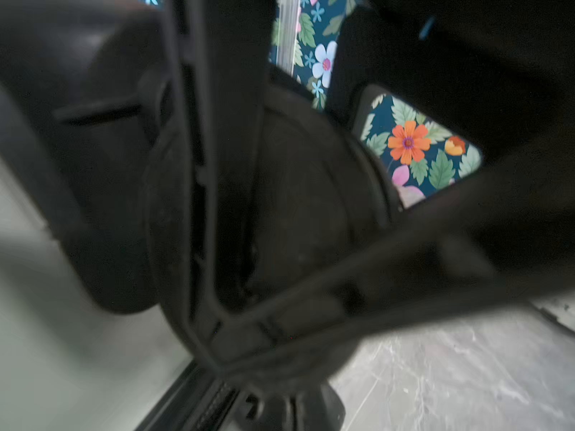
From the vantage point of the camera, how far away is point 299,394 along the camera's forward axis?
0.07 m

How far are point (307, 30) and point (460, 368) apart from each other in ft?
2.31

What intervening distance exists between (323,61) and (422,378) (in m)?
0.64

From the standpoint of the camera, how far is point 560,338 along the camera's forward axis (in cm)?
27.0

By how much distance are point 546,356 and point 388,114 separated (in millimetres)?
470

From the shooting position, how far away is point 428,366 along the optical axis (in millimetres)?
233

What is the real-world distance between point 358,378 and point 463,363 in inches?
4.65

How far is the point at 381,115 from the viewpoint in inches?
21.89

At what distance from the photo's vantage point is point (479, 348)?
0.25m

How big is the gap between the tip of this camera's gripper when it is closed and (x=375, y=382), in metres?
0.17

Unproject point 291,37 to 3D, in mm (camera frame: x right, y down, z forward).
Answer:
(12, -433, 629)

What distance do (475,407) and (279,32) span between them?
0.75 metres

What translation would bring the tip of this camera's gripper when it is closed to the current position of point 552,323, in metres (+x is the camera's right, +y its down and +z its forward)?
(0.331, 0.075, 0.192)

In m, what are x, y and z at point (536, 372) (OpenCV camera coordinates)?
(0.260, 0.153, 0.237)

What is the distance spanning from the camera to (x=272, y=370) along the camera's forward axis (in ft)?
0.21

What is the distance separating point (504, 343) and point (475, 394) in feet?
0.28

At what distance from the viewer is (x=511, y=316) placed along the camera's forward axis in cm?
28.8

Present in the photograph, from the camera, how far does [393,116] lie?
1.776 ft

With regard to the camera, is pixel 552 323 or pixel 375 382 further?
pixel 552 323

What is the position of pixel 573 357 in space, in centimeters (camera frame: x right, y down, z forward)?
(32.1, 14.8, 25.4)

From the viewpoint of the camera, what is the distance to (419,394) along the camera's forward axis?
21.2 cm
